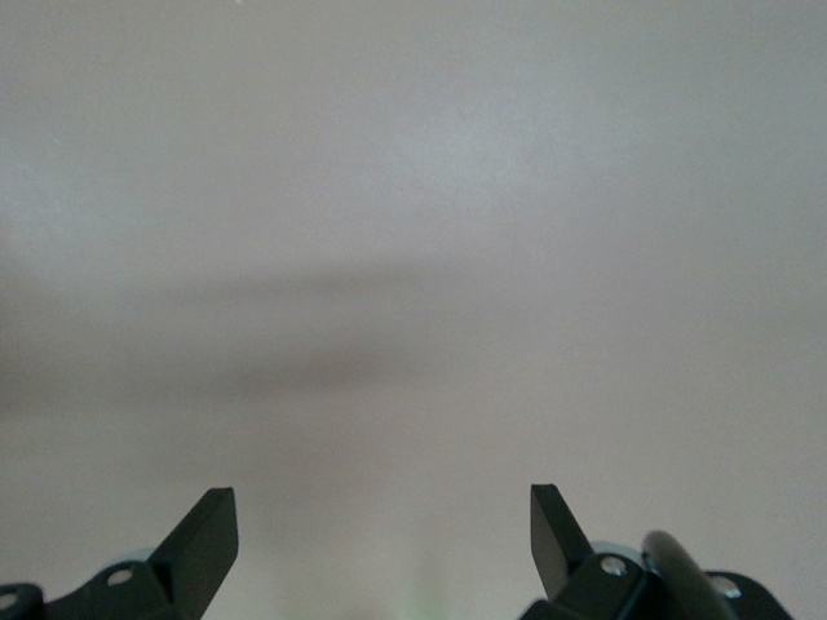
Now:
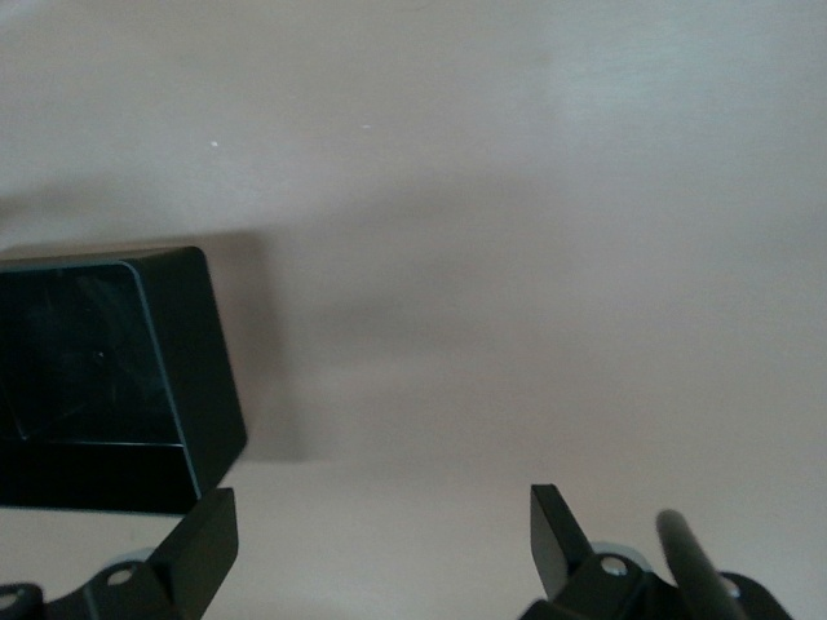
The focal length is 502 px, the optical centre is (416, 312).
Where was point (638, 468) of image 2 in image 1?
[265, 432]
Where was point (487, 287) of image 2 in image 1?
[150, 275]
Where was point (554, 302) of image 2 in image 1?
[201, 292]
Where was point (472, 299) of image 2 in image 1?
[138, 283]
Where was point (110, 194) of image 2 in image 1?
out of view
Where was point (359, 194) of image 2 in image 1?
[50, 188]
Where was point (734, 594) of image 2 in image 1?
on the gripper
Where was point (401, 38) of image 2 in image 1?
[89, 77]
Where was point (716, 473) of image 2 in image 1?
[321, 437]
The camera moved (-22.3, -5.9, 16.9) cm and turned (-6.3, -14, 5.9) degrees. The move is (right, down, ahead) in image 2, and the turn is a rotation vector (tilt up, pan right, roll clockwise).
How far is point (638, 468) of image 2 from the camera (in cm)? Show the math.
Same point in image 1: (265, 432)
Lens distortion: small
Without the rotation = (265, 432) rotated by (6.3, 14, -5.9) degrees = (403, 379)
Parallax in x = 403 - 638 = -235 px
Pixels from centre = 403 - 416 = -13 px
Depth = (focal length * move right - pixels from centre * move ahead) / parallax = (502 * (-22.3) - (-13) * 16.9) / (-235) = (-11194.6 - (-219.7)) / (-235) = -10974.9 / (-235) = 46.7 cm
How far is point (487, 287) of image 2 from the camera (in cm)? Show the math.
Same point in image 1: (150, 275)
Lens distortion: small
Without the rotation = (150, 275) rotated by (6.3, 14, -5.9) degrees = (285, 244)
Parallax in x = 285 - 487 = -202 px
Pixels from centre = 285 - 416 = -131 px
Depth = (focal length * move right - pixels from centre * move ahead) / parallax = (502 * (-22.3) - (-131) * 16.9) / (-202) = (-11194.6 - (-2213.9)) / (-202) = -8980.7 / (-202) = 44.5 cm
